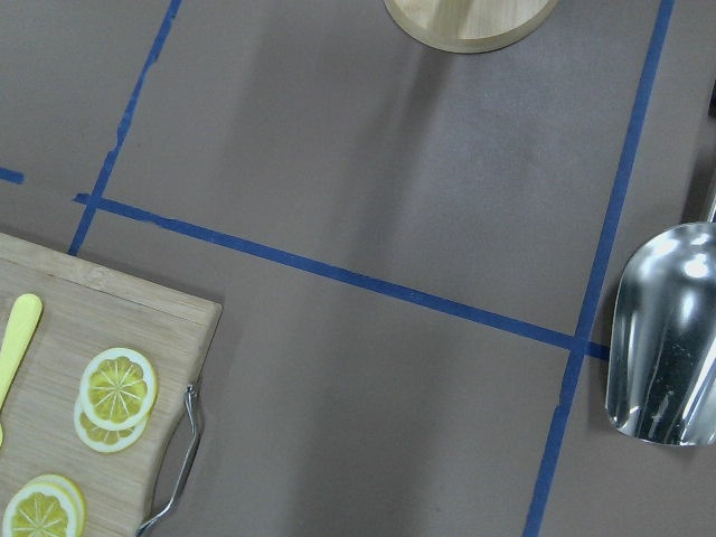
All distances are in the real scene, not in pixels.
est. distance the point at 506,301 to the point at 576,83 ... 181 millimeters.
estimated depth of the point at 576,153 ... 394 millimeters.
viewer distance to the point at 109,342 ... 393 millimeters.
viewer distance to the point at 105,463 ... 378 millimeters.
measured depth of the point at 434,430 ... 371 millimeters.
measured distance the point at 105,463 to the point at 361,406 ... 192 millimeters.
